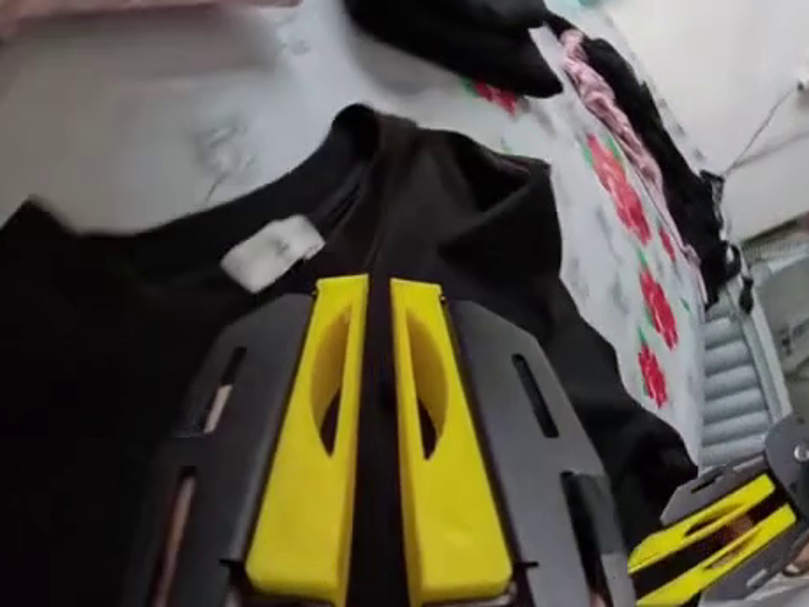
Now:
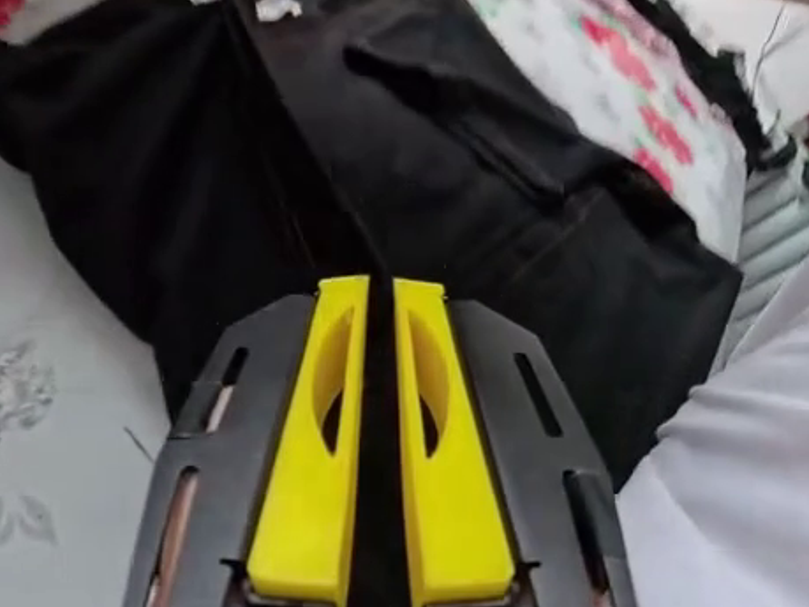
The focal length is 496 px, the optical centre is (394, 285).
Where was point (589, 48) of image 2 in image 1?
[597, 189]
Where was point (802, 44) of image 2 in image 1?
[771, 165]
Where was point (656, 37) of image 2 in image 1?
[647, 160]
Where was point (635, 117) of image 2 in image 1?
[636, 295]
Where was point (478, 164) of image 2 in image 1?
hidden
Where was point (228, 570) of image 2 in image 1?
on the gripper
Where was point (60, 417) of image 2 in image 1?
out of view
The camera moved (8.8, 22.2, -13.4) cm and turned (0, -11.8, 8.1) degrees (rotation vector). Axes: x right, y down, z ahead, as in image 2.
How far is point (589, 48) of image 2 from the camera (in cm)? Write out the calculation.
Same point in image 1: (597, 189)
Lens distortion: too large to triangulate
Depth by eye ≈ 77.2 cm
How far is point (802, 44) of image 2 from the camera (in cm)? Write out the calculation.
Same point in image 1: (771, 165)
Lens distortion: too large to triangulate
Depth by eye ≈ 127.5 cm
